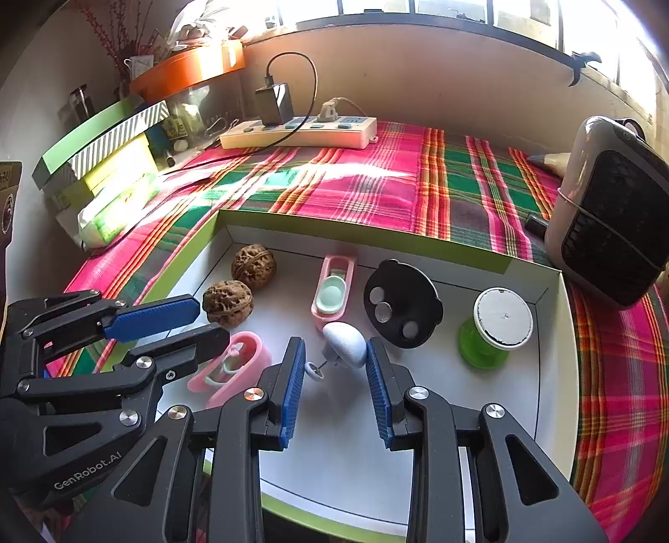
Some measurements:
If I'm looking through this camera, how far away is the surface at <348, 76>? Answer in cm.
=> 38.0
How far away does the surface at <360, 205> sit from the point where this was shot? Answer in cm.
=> 21.6
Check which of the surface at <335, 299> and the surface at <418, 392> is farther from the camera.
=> surface at <335, 299>
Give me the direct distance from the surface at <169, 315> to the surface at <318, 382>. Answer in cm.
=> 8.9
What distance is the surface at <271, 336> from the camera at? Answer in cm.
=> 14.4
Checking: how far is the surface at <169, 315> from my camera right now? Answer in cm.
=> 12.0
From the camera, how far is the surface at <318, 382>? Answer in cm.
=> 12.5
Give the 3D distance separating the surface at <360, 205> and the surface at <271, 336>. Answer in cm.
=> 13.5
